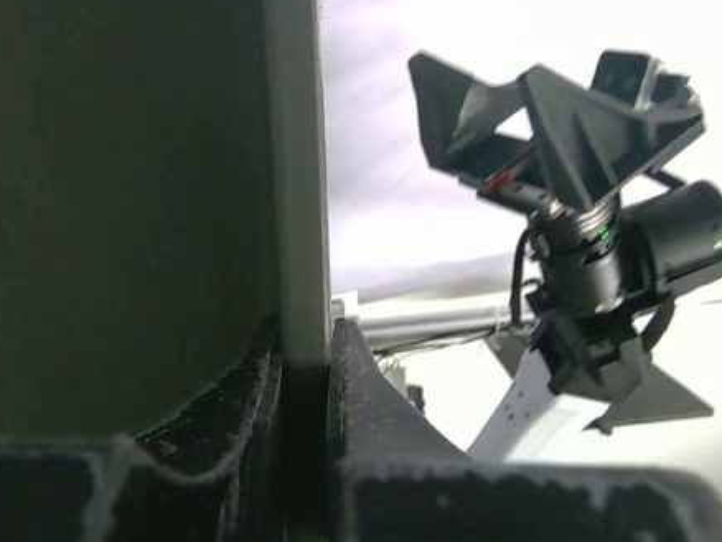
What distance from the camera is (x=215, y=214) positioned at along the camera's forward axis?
7.07 inches

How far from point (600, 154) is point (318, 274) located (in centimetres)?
26.3

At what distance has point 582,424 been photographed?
0.526 meters

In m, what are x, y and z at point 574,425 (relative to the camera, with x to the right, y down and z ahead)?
(0.172, 0.125, 0.528)

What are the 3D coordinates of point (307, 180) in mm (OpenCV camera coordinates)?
(-10, -17, 119)

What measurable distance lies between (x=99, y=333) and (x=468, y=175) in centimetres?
28.3

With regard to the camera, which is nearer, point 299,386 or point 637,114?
point 299,386

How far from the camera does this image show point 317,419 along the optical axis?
4.94 inches

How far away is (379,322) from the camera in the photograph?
91.7 centimetres

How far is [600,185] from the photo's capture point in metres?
0.344

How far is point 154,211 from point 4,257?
4.7 centimetres

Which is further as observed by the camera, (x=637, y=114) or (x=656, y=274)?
(x=656, y=274)

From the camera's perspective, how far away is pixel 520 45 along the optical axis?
0.654 m

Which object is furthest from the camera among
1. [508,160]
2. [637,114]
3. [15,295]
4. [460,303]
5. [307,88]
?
[460,303]

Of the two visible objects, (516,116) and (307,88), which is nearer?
(307,88)

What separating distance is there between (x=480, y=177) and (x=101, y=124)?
0.929 ft

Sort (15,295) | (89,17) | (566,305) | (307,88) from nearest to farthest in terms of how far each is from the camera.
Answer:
(307,88) → (89,17) → (15,295) → (566,305)

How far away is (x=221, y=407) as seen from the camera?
0.089m

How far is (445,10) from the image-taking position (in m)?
0.612

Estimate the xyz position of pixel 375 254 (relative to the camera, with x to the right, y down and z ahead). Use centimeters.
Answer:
(1.8, -2.2, 85.6)

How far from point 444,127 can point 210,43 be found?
27.2cm

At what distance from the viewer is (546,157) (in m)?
0.336

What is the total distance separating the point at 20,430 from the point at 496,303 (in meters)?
0.802
